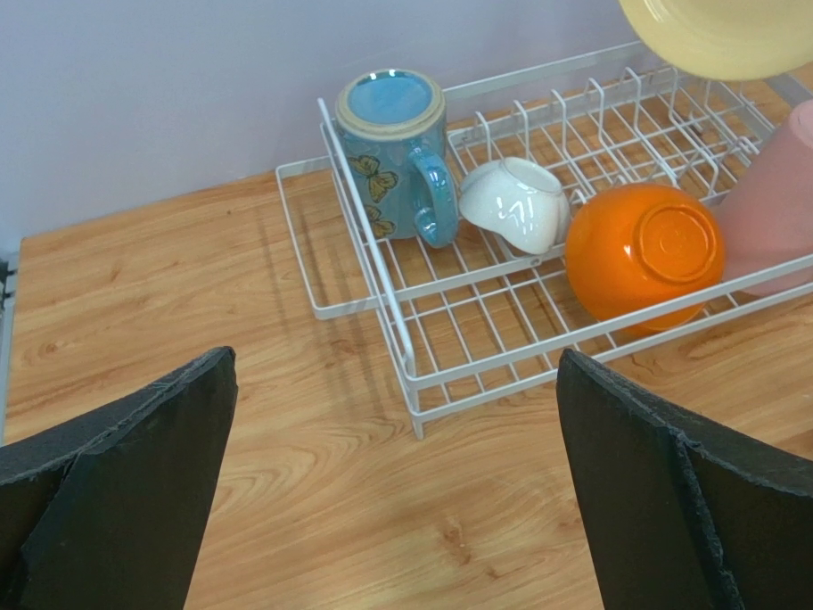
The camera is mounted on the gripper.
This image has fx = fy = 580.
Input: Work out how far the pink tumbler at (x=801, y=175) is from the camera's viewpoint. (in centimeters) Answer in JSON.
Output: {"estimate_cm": 36.9}
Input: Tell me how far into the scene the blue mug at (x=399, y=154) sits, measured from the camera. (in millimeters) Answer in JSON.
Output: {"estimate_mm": 428}
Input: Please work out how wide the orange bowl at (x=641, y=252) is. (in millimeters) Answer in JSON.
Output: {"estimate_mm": 105}
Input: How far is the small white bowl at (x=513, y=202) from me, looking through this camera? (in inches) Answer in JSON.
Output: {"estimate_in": 17.4}
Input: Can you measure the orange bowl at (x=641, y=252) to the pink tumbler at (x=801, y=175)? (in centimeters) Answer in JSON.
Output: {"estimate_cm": 10.9}
